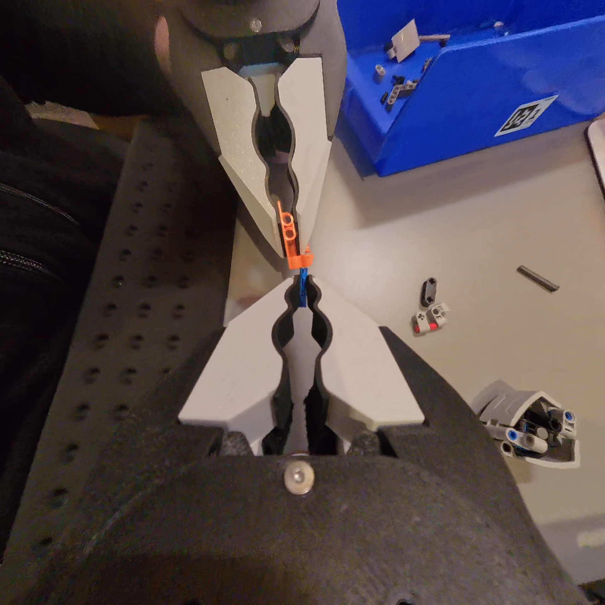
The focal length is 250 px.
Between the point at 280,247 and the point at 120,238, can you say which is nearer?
the point at 280,247

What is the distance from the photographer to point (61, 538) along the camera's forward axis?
0.133 m

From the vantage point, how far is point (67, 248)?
0.170 metres

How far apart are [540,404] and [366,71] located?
366 millimetres

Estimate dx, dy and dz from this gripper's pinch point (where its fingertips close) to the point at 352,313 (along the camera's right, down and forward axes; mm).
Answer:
(19, 19, -51)

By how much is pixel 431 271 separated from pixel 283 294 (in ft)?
0.509

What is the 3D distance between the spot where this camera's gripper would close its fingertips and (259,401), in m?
0.095

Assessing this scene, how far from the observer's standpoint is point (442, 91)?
0.169 meters

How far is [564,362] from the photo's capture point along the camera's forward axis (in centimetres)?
18.9

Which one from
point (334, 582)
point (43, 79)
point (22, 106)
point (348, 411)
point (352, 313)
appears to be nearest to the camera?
point (334, 582)

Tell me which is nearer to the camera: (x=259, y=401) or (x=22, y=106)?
(x=259, y=401)

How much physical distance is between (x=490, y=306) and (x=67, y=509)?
1.002ft

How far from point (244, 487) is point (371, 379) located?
4.3 cm

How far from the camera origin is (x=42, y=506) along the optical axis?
13.7cm

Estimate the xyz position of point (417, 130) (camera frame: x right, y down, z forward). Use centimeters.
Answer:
(9.0, -13.4, 19.8)

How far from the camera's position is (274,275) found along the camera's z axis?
0.684ft

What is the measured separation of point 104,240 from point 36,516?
172 mm

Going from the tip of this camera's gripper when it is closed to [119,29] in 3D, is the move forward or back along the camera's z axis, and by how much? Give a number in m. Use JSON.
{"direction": "forward", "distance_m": 0.057}

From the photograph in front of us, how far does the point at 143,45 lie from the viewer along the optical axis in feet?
0.707

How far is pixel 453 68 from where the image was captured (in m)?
0.155

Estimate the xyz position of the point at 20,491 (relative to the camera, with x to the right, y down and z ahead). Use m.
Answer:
(-0.165, 0.110, 0.148)

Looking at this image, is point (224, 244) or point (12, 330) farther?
point (224, 244)

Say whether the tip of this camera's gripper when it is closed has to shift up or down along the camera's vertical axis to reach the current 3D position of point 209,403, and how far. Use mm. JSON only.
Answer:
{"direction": "down", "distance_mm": 42}

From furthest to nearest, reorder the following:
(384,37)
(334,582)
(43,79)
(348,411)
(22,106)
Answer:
(384,37) > (43,79) > (22,106) > (348,411) > (334,582)

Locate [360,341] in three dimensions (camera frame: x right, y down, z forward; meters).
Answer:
(0.020, 0.014, 0.088)

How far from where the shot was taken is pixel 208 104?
0.435ft

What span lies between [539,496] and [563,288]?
15.7cm
